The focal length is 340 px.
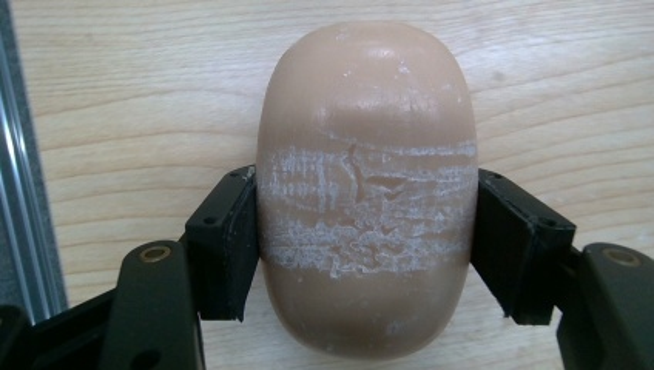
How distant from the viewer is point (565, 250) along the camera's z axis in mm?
67

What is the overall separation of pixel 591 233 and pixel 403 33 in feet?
0.34

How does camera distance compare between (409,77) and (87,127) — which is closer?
(409,77)

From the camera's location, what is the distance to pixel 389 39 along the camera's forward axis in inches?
2.83

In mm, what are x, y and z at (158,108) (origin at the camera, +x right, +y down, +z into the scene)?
(-58, -27, 115)

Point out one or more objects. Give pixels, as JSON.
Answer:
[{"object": "metal rail", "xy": [23, 191]}]

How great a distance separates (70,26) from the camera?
0.371 feet

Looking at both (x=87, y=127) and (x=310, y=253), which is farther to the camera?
(x=87, y=127)

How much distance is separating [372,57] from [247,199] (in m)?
0.04

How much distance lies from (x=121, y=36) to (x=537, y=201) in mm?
135

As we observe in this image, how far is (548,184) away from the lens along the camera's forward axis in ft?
0.39

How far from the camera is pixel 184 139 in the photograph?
116 millimetres

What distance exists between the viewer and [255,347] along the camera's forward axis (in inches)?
4.89

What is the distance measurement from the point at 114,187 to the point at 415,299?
0.11 metres

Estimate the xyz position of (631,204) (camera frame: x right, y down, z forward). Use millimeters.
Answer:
(109, 7, 119)

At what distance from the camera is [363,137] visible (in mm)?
68

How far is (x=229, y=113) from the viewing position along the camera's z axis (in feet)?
0.38
